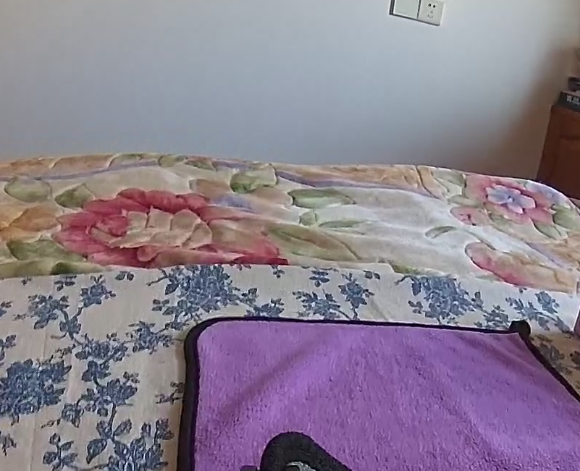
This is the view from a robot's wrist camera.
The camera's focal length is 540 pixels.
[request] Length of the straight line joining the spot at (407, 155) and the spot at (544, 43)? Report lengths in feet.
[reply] 2 feet
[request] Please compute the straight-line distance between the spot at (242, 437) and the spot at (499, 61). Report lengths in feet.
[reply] 6 feet
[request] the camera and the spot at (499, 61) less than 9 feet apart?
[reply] Yes
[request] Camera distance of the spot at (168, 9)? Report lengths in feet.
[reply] 5 feet
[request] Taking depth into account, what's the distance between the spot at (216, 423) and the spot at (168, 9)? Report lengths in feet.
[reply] 5 feet
